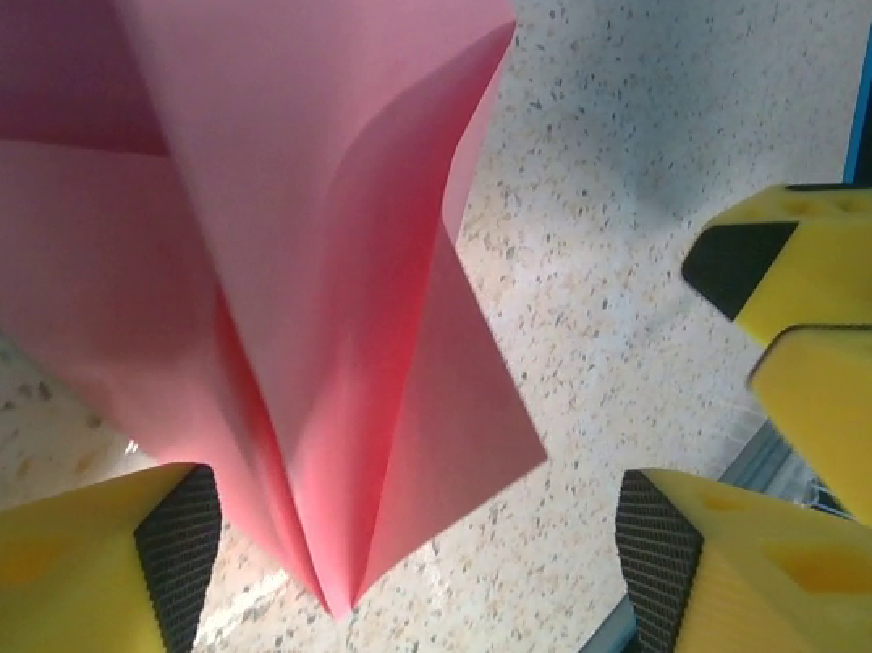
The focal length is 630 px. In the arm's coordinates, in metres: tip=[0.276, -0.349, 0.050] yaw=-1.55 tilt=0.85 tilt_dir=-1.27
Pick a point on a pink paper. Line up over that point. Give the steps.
Pink paper: at (203, 204)
Going straight down, the gripper lands at: (272, 412)
Gap right in the picture ≈ -0.011 m
Gap up in the picture ≈ 0.040 m
Picture right, in the arm's axes = (cos(yaw), sin(yaw)) = (cos(-1.55), sin(-1.55)) = (0.021, -1.000)
Picture up, in the arm's axes = (-sin(yaw), cos(yaw)) = (1.000, 0.021)
Move = gap right × picture right + gap up × picture up = -0.011 × (0.021, -1.000) + 0.040 × (1.000, 0.021) = (0.040, 0.012) m
Target = tip + move = (0.276, -0.349) + (0.040, 0.012) = (0.316, -0.337) m
Length of the move = √(0.040² + 0.012²) = 0.042 m
Lined up before moving (within 0.02 m)? 0.042 ≥ 0.02, so no
